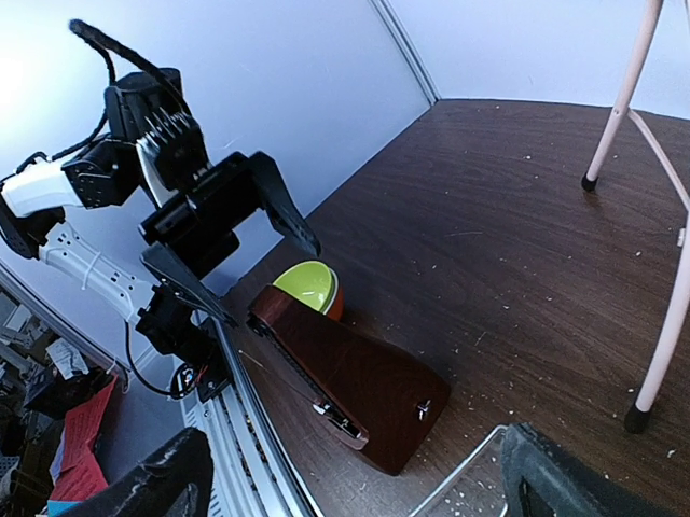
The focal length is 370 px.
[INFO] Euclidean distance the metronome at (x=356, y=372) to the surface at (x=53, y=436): 91.2 cm
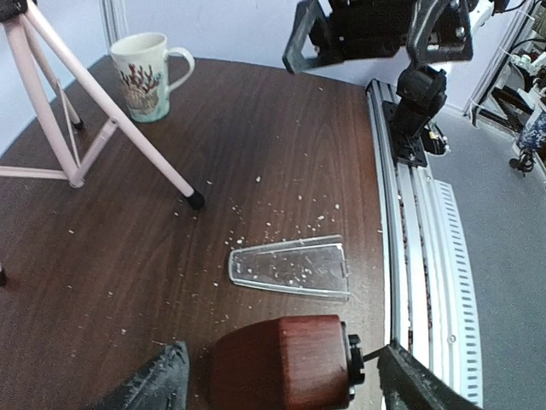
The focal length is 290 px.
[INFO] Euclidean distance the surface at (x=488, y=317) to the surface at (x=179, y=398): 40.8 cm
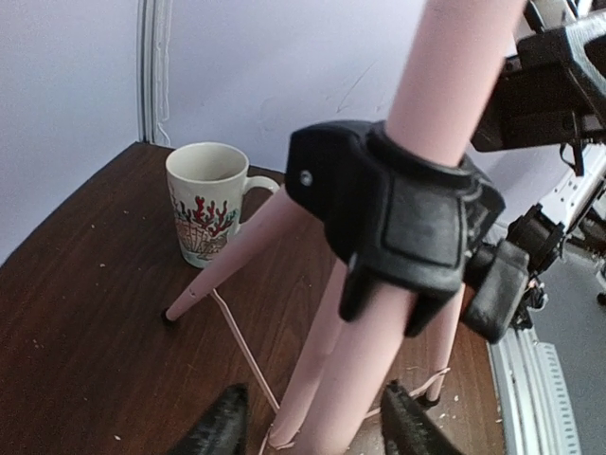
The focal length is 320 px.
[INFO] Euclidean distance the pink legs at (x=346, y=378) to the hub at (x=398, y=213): 3.7 cm
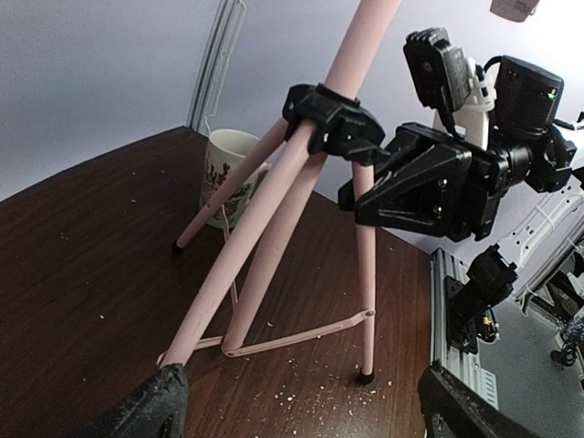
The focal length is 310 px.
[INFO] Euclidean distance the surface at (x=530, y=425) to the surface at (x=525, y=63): 54.7 cm
